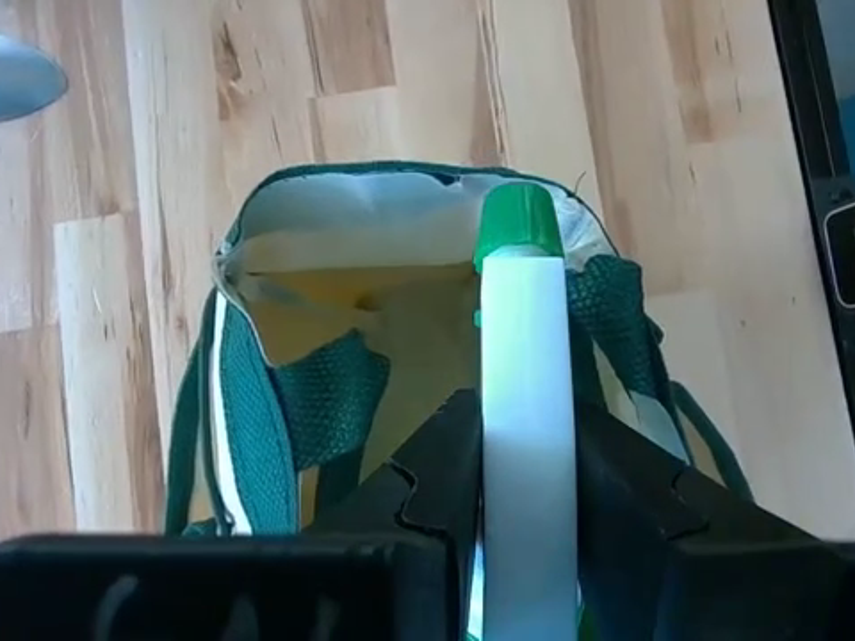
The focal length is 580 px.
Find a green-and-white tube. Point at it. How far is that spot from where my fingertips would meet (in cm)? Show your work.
Where the fingertips would meet: at (515, 426), depth ≈ 11.0 cm
Green-and-white tube: at (522, 428), depth ≈ 8.9 cm
Ahead = object depth - fingertip depth = 8.9 - 11.0 = -2.1 cm
Right of the fingertips ≈ -0.1 cm
Down from the fingertips ≈ -0.3 cm
Total distance = sqrt(ahead^2 + right^2 + down^2) = sqrt((-2.1)^2 + (-0.1)^2 + (-0.3)^2) = 2.1 cm
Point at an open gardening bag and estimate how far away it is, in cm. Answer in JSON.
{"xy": [273, 385], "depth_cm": 13.4}
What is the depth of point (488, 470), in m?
0.087
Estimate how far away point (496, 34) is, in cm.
27.7
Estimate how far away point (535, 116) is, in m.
0.273
